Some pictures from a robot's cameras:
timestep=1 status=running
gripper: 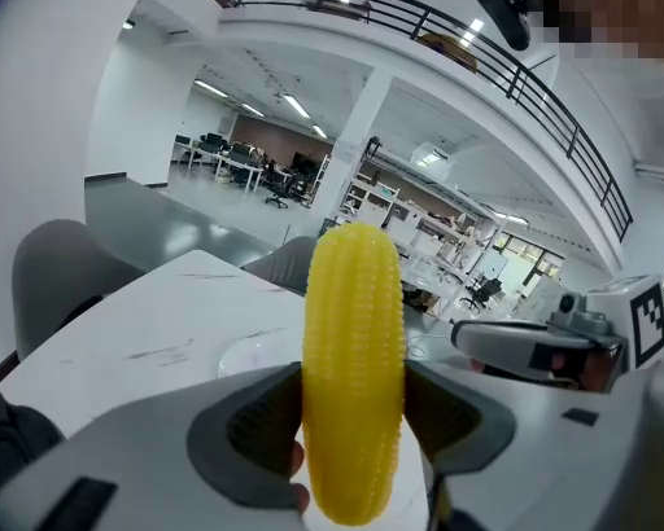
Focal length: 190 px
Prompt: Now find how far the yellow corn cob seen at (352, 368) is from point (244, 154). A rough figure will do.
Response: approx. 604 centimetres

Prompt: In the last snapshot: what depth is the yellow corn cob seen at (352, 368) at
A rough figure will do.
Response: approx. 8 centimetres

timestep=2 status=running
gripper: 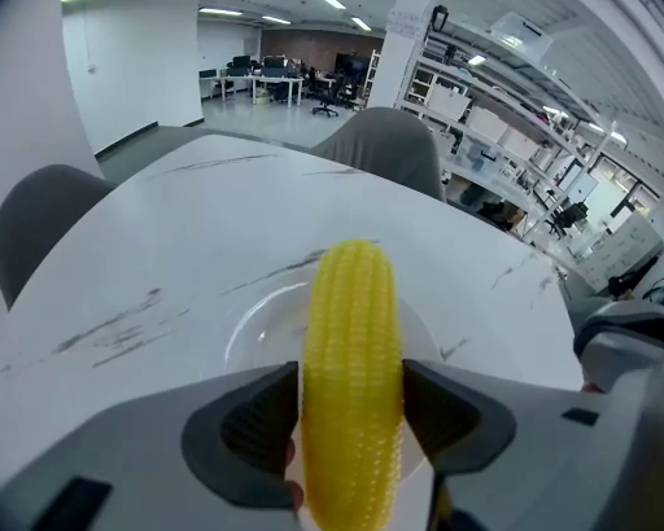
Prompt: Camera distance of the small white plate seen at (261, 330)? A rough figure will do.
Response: approx. 13 centimetres

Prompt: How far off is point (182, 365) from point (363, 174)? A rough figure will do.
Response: approx. 30 centimetres

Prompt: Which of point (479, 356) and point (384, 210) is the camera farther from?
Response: point (384, 210)

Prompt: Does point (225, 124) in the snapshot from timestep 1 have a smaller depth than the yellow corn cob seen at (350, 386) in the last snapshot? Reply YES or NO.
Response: NO

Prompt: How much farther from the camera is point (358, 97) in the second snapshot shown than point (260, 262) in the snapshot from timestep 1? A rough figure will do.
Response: 345 centimetres

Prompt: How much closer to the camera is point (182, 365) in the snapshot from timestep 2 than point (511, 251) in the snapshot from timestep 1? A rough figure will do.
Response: 424 centimetres

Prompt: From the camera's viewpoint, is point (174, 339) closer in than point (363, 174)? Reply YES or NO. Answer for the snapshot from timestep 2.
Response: YES

